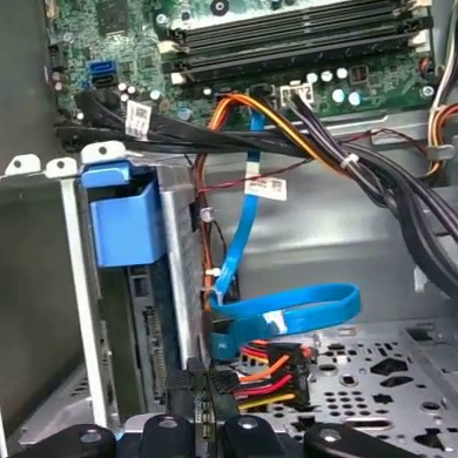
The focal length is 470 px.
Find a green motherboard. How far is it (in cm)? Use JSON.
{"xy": [215, 11], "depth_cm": 30.2}
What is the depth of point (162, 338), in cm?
18.8
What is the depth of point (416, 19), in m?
0.269
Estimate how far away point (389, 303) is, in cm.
31.5
